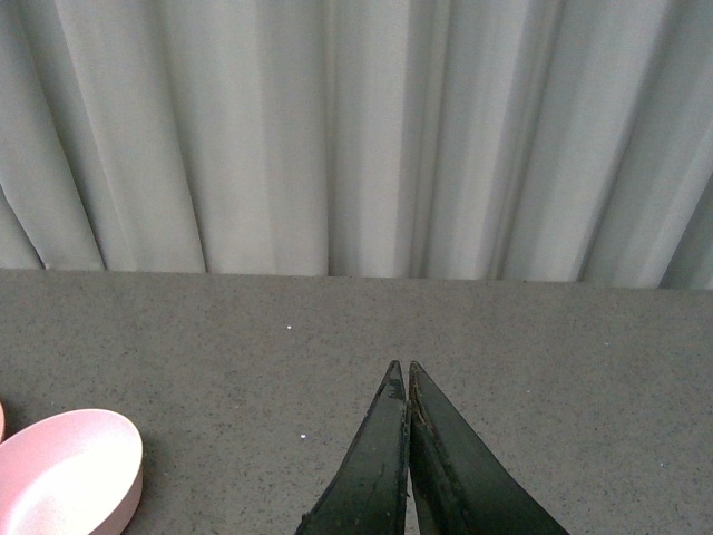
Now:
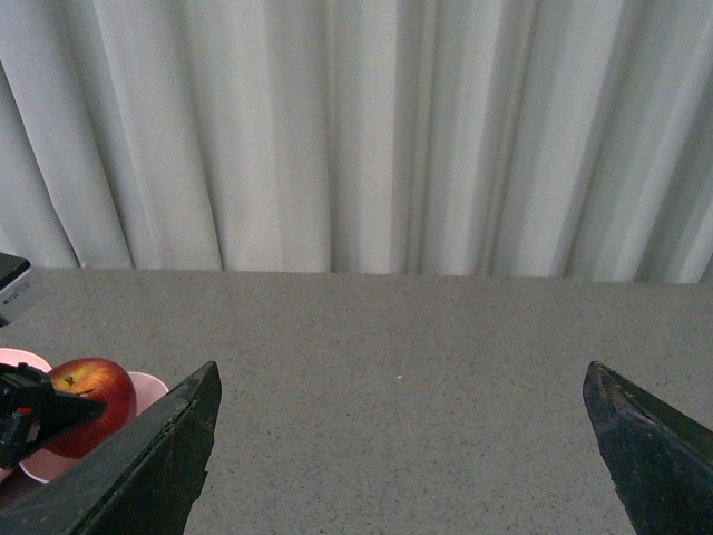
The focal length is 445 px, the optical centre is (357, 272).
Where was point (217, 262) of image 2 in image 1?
[200, 263]
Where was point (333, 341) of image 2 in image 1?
[333, 360]
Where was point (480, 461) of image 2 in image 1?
hidden
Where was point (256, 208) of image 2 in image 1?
[244, 205]
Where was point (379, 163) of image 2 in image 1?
[384, 154]
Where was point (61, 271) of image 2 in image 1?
[22, 273]
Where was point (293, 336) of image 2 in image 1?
[287, 354]
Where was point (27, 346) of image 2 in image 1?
out of view
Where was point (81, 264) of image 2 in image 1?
[45, 266]
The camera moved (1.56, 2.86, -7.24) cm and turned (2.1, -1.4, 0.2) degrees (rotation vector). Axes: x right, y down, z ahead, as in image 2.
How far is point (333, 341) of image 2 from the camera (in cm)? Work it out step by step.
Same point in image 1: (333, 360)
Lens distortion: small
With the camera's turn undone = (333, 360) rotated by (-2.1, 1.4, -0.2) degrees = (344, 377)
Disparity in y = 377 − 341 = 36 px
Pixels from centre = 377 − 272 = 105 px
Depth = (focal length × move down − pixels from centre × move ahead) / disparity = (445 × 2.86 − 105 × (-7.24)) / 36 = (1272.7 − (-760.2)) / 36 = 2032.9 / 36 = 56.5 cm
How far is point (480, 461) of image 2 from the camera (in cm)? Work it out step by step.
Same point in image 1: hidden, so can't triangulate
Depth ≈ 40.9 cm
